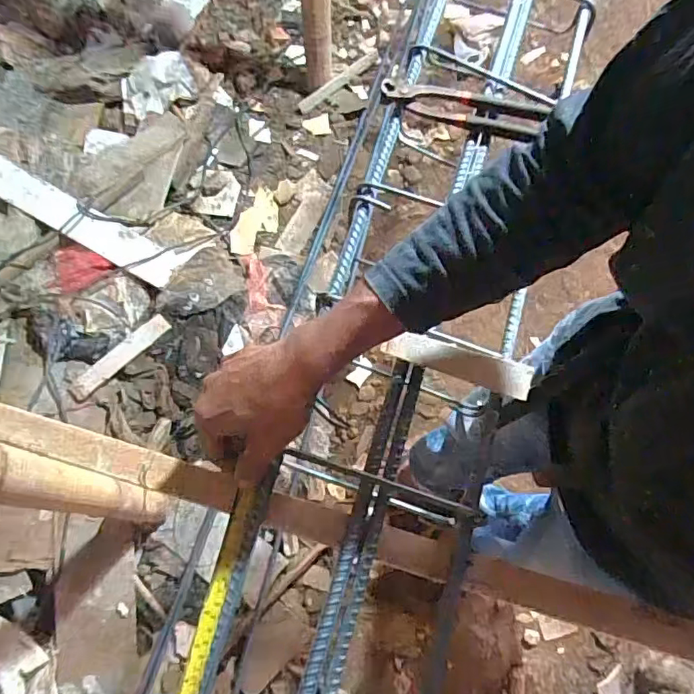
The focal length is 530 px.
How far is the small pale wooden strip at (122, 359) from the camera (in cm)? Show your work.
Opposite edges: (71, 396), (164, 318)
Real size: about 28.9 cm
Apparent size = sqrt((164 - 71)^2 + (396 - 318)^2) = 121 px
Distance from the camera = focal length * real size / apparent size = 530 * 28.9 / 121 = 126.6 cm
